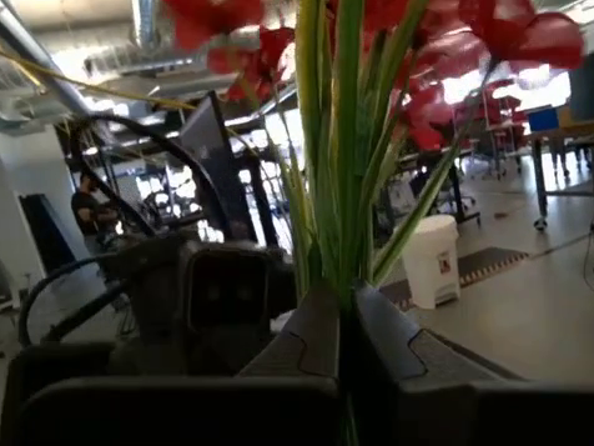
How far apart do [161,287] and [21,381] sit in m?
0.104

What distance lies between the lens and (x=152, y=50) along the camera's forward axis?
13.870 feet

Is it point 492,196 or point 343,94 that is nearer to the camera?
point 343,94

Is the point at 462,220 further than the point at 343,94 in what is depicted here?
Yes

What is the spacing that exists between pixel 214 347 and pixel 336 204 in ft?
0.443

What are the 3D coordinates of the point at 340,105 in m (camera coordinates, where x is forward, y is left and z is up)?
(0.100, -0.011, 0.029)

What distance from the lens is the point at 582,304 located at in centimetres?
246.5

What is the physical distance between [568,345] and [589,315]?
367 mm

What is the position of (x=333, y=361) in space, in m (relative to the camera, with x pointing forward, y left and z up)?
(0.064, -0.006, -0.022)

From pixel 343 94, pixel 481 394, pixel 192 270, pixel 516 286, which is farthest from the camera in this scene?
pixel 516 286

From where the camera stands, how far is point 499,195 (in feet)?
16.247

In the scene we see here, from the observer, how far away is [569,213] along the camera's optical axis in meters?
4.195

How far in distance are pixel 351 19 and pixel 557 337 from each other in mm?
2623

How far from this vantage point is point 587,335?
2.149 m

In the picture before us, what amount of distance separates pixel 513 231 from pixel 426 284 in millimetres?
1805

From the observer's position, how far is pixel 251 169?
1239 mm

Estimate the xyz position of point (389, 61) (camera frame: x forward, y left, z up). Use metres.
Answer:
(0.102, -0.024, 0.041)

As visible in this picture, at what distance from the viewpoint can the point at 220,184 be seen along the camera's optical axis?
106.9cm

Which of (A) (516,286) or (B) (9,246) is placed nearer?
(A) (516,286)

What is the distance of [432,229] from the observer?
275.7 centimetres

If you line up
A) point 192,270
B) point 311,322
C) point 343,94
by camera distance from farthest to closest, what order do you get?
1. point 192,270
2. point 343,94
3. point 311,322

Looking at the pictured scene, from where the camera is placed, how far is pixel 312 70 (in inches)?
4.16

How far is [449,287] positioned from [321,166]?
3.078 metres
